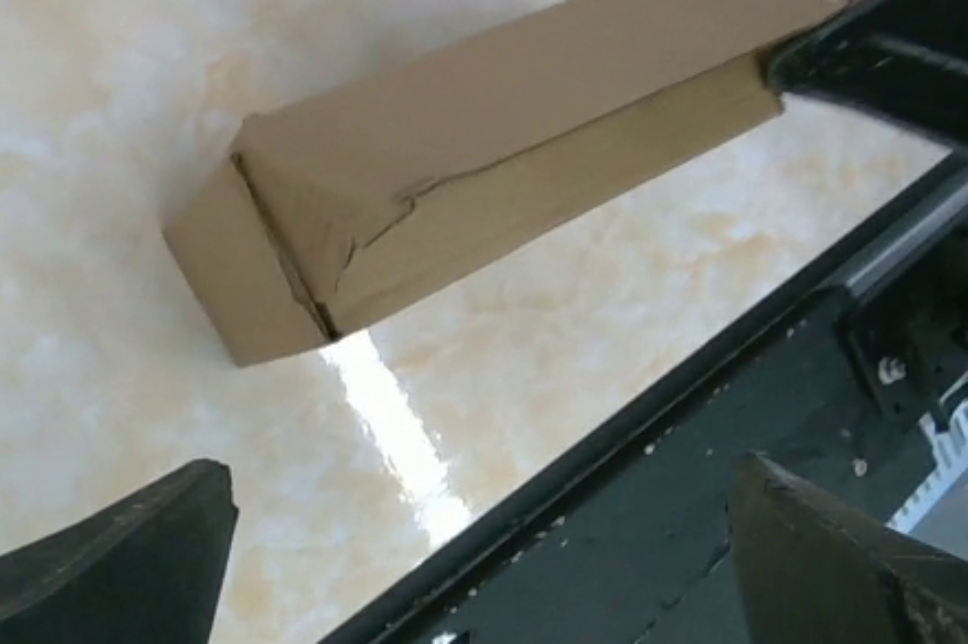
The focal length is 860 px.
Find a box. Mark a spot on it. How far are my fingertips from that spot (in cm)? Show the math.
Where the fingertips would meet: pixel (475, 478), depth ~ 14.9 cm
Box: pixel (358, 199), depth ~ 18.0 cm
Forward = object depth - fingertip depth = 18.0 - 14.9 = 3.1 cm
Right of the fingertips ~ -2.4 cm
Down from the fingertips ~ -5.4 cm
Total distance = sqrt(forward**2 + right**2 + down**2) = sqrt(3.1**2 + (-2.4)**2 + (-5.4)**2) = 6.7 cm
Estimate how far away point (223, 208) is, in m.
0.218
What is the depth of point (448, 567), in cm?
32.2
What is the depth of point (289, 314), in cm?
21.6
